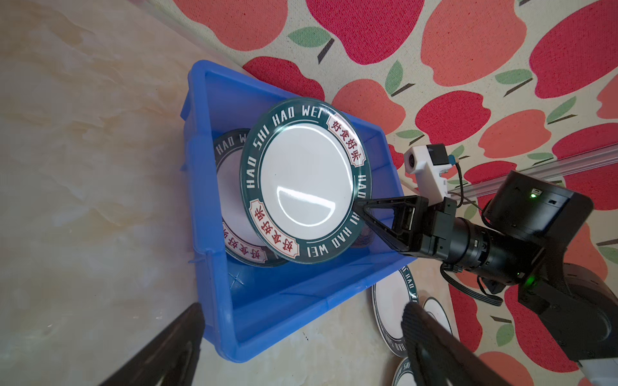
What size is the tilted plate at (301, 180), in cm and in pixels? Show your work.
Physical size ≈ 18.0 cm
Edge pixels: (299, 98), (312, 263)
Size in the image = √((312 - 299)² + (263 - 98)²) = 166 px
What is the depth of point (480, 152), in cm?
60.7
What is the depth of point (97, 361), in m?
0.174
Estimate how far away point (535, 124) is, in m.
0.510
